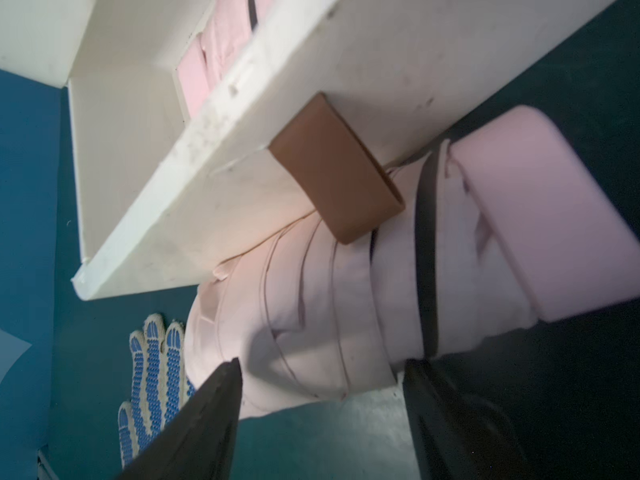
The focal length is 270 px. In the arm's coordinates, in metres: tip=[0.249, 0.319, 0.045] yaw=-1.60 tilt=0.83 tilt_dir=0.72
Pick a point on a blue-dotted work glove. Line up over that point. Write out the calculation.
Blue-dotted work glove: pixel (161, 387)
Where the gripper would land: (318, 382)
Offset right in the picture ~ -0.180 m
Offset up in the picture ~ -0.058 m
Picture right, in the arm's axes = (cos(yaw), sin(yaw)) = (cos(-1.60), sin(-1.60)) = (-0.029, -1.000)
Picture up, in the arm's axes = (-sin(yaw), cos(yaw)) = (1.000, -0.029)
Move = offset right * picture right + offset up * picture up = -0.180 * (-0.029, -1.000) + (-0.058) * (1.000, -0.029) = (-0.053, 0.182) m
Target = tip + move = (0.249, 0.319) + (-0.053, 0.182) = (0.196, 0.501) m
Length of the move = sqrt((-0.053)**2 + 0.182**2) = 0.190 m
Lined up to begin with (within 0.02 m)? 0.190 >= 0.02, so no
